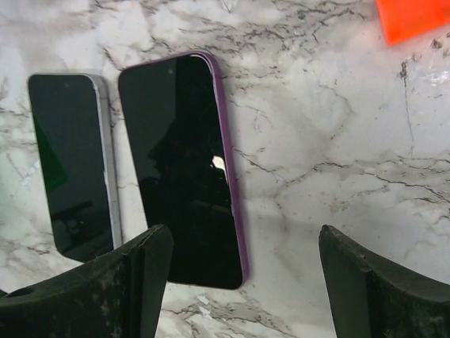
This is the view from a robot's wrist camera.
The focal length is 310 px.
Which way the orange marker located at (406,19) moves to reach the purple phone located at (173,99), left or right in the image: left.
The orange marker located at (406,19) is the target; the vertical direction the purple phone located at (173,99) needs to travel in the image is up.
